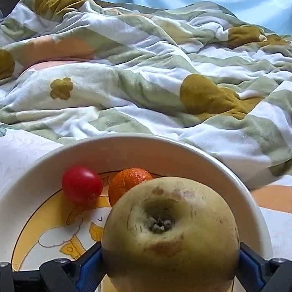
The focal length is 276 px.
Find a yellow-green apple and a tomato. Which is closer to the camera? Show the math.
Yellow-green apple: at (170, 246), depth ≈ 9.7 cm
Tomato: at (82, 184), depth ≈ 19.6 cm
Compare the depths: 9.7 < 19.6
Closer to the camera: yellow-green apple
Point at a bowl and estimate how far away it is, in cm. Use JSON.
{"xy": [253, 213], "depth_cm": 16.9}
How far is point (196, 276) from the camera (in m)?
0.10
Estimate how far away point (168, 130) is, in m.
0.55
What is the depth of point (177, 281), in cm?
9.7
